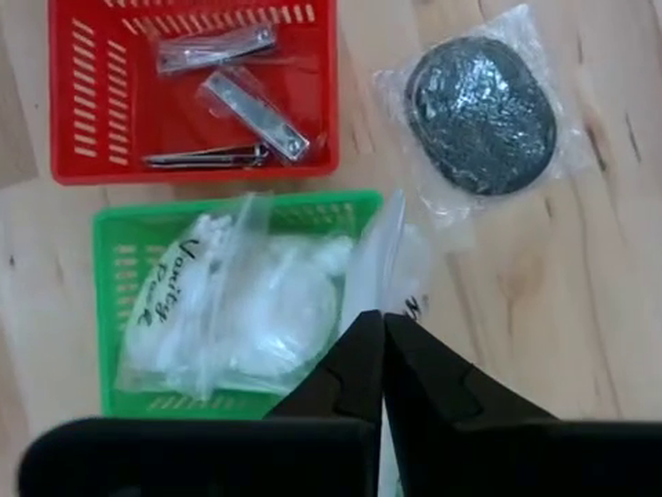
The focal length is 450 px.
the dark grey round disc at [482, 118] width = 0.074 m
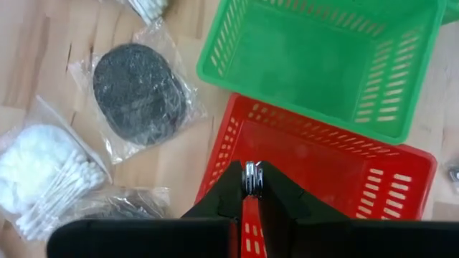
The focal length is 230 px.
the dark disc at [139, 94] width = 0.073 m
